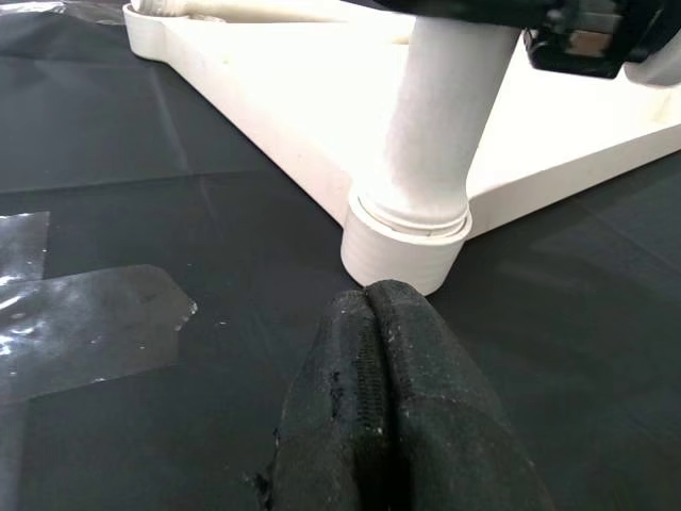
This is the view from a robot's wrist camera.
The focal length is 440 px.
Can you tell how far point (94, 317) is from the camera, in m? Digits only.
0.163
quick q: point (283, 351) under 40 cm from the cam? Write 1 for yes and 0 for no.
1
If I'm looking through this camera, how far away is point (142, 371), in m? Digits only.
0.151
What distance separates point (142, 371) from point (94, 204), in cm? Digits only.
10.6
